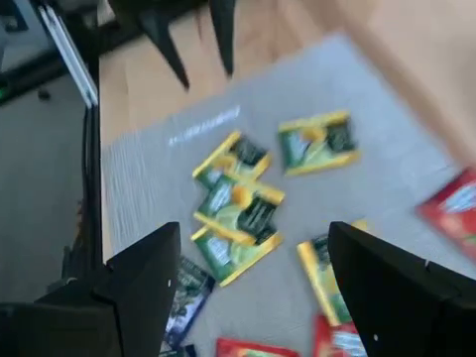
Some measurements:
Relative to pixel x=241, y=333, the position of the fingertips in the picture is higher.
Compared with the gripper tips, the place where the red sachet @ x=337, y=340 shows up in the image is lower.
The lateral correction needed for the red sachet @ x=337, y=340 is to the right.
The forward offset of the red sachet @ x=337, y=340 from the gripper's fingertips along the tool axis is 3.9 in.
